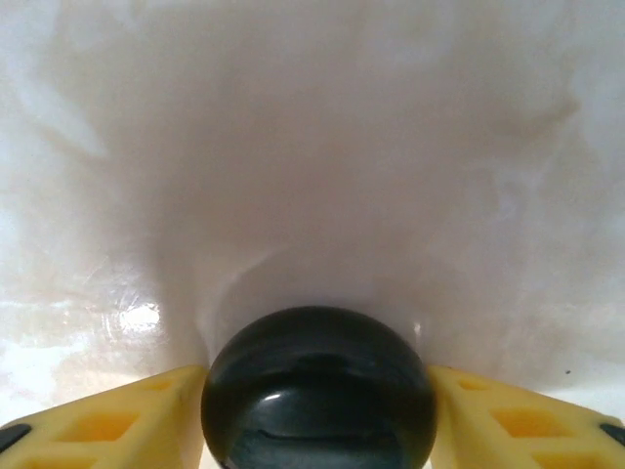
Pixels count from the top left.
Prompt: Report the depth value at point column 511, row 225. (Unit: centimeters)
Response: 7 centimeters

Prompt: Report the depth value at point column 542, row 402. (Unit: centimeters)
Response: 7 centimeters

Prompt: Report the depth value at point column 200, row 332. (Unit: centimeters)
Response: 9 centimeters

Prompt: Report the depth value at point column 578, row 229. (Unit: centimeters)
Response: 7 centimeters

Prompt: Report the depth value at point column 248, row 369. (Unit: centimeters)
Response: 7 centimeters

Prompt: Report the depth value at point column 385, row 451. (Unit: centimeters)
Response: 7 centimeters

